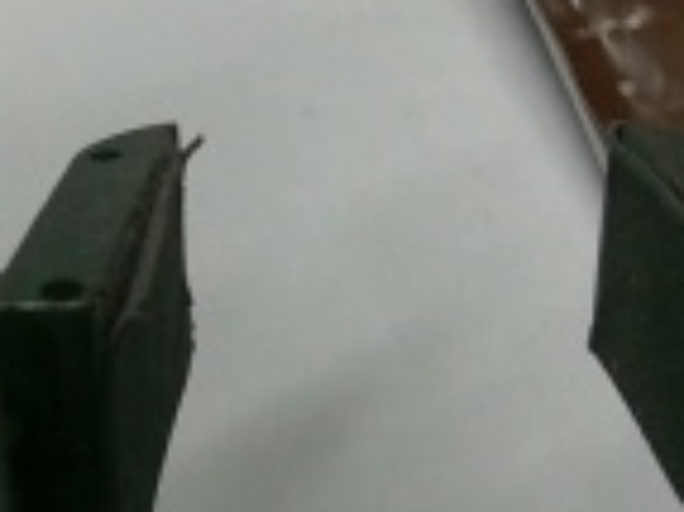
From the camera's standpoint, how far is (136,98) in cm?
16.7

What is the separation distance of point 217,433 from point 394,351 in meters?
0.028

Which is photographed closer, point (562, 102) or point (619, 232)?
point (619, 232)

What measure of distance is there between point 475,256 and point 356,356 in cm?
2.6

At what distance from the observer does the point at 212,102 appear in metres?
0.168

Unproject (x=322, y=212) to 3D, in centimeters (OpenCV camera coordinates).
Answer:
(-0.3, -0.7, 16.1)

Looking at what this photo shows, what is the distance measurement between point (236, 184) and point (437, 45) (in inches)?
1.84

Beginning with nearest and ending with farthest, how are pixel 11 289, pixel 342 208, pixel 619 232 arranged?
pixel 11 289
pixel 619 232
pixel 342 208

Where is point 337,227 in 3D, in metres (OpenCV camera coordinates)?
(-0.001, -0.005, 0.160)

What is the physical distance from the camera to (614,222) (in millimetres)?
98

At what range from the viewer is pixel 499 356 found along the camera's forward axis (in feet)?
0.501

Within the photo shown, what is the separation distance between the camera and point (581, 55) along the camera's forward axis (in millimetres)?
181

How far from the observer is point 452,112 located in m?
0.174

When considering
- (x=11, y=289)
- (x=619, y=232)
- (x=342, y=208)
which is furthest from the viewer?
(x=342, y=208)

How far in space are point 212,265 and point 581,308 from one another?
0.182ft

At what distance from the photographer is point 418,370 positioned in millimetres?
150

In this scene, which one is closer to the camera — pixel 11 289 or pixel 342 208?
pixel 11 289

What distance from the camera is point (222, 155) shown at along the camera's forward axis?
6.44 inches

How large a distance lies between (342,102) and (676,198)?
9.1cm

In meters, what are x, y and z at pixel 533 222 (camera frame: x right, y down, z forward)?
(0.030, -0.006, 0.165)

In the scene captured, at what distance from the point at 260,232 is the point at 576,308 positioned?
0.160ft

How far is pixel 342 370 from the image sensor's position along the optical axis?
5.84 inches
